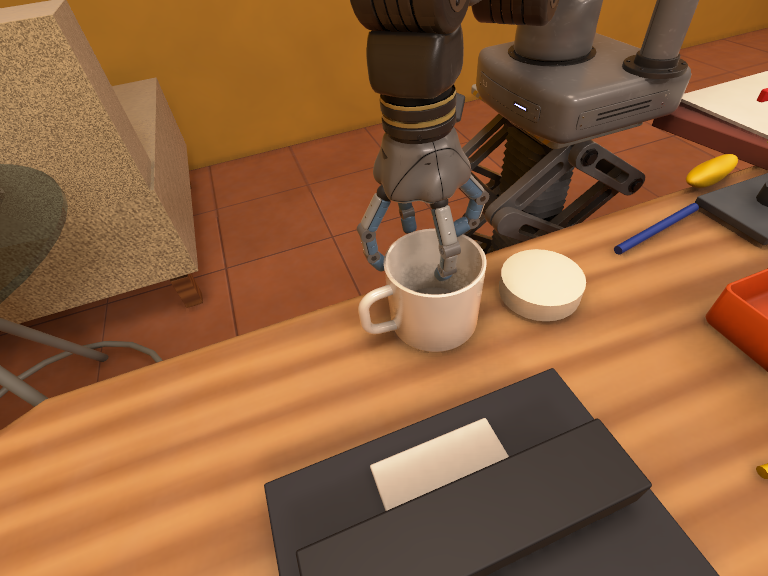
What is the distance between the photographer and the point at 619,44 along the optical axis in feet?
2.424

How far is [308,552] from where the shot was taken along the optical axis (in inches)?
9.93

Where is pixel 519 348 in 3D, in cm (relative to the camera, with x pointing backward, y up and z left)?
(-44.2, -6.3, -14.2)

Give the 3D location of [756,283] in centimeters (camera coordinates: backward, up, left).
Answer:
(-43.5, 0.5, -38.4)

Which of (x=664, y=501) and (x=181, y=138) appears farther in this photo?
(x=181, y=138)

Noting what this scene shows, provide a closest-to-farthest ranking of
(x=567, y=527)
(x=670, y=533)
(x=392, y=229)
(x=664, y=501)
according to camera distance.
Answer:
(x=567, y=527) < (x=670, y=533) < (x=664, y=501) < (x=392, y=229)

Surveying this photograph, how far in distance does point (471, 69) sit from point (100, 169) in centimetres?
209.5

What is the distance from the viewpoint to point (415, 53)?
0.280m

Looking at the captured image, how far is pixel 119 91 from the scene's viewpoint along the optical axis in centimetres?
177.2

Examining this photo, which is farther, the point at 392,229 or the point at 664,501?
the point at 392,229

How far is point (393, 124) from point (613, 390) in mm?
316

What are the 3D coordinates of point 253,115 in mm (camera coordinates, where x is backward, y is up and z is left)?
(-2209, 904, 684)

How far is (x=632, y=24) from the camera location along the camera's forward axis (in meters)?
2.661

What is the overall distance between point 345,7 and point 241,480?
88.83 inches

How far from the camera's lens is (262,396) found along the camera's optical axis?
1.398 feet

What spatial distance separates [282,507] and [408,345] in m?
0.204

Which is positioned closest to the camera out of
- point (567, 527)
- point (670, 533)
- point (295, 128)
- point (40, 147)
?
point (567, 527)

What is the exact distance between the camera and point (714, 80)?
99.96 inches

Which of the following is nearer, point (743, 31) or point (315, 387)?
point (315, 387)

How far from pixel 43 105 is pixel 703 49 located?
3.741m

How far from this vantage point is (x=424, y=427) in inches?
13.49

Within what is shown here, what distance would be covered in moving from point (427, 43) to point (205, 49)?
6.876 ft

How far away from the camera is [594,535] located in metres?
0.281
